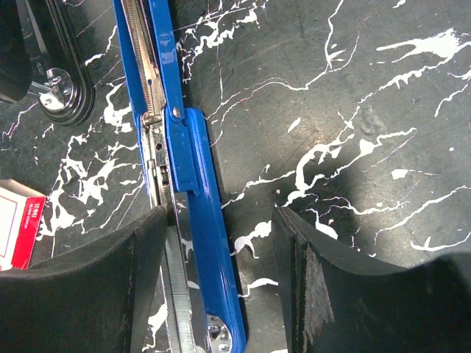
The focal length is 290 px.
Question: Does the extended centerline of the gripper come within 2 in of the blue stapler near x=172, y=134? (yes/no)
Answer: Yes

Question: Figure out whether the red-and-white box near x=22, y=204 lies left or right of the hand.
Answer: Left

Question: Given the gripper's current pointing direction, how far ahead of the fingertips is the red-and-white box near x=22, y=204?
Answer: 3.1 cm

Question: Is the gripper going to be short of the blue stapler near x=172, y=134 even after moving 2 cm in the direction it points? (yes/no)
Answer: Yes

